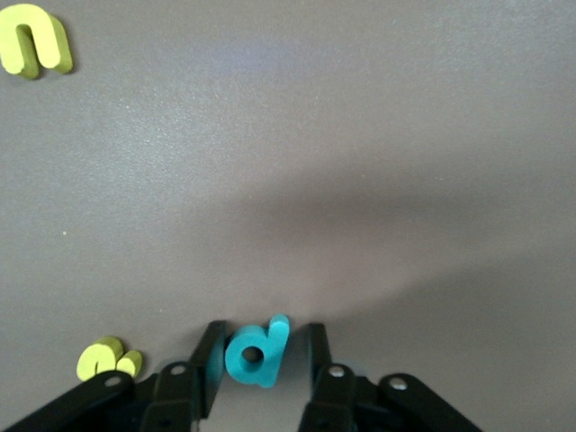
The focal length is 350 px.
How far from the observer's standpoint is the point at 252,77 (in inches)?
5.59

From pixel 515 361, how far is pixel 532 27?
0.142 m

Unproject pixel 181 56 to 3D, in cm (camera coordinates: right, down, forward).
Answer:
(-4.4, -6.6, 14.1)

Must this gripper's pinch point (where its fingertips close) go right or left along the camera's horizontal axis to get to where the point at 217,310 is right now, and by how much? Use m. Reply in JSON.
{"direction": "left", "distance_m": 0.022}

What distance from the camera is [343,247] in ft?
0.493

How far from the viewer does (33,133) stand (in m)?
0.146

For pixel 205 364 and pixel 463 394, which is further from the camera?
pixel 463 394

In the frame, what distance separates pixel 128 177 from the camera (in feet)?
0.484

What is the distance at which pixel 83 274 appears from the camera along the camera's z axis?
0.502 ft

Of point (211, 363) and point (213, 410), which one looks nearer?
point (211, 363)

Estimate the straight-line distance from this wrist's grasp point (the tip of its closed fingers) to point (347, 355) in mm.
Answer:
38

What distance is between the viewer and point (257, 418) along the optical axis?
161mm

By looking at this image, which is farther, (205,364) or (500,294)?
(500,294)

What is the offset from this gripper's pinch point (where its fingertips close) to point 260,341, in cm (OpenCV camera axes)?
(-0.2, -0.8, -1.8)

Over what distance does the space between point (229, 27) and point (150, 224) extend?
8.8cm

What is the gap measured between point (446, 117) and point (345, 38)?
5.3cm

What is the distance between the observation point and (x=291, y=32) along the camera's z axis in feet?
0.458

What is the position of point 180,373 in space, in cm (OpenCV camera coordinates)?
(-3.7, 5.2, 11.6)

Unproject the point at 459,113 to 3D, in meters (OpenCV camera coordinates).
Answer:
(0.070, -0.043, 0.143)

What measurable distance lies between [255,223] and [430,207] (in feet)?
0.246

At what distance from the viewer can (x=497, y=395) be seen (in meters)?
0.158

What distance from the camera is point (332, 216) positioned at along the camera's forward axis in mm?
149

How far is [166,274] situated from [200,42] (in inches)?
3.87

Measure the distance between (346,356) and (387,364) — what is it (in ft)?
0.063

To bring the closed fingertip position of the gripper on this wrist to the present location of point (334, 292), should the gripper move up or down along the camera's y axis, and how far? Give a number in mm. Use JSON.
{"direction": "up", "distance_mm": 27}
